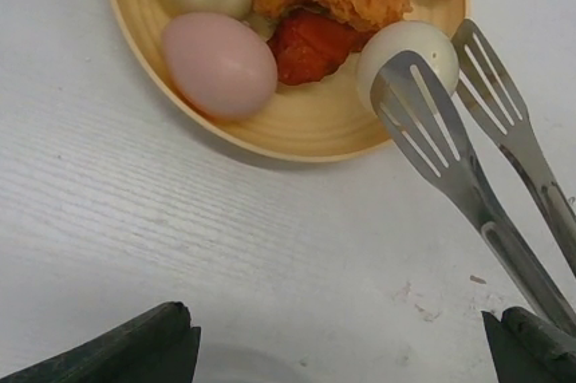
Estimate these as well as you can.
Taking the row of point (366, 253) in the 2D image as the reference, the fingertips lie below it.
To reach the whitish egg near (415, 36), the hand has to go right.
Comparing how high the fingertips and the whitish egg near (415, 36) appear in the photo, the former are lower.
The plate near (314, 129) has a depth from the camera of 32.5 cm.
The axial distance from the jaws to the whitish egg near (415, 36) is 15.8 cm.
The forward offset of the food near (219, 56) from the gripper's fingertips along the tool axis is 16.2 cm.
